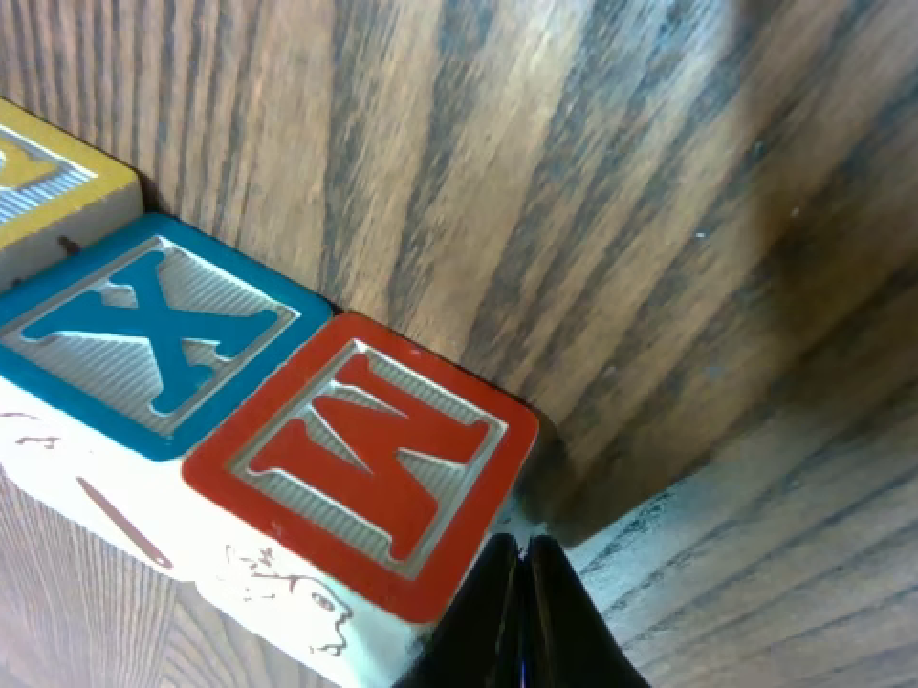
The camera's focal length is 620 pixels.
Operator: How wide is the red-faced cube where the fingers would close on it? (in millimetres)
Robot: Around 31 millimeters
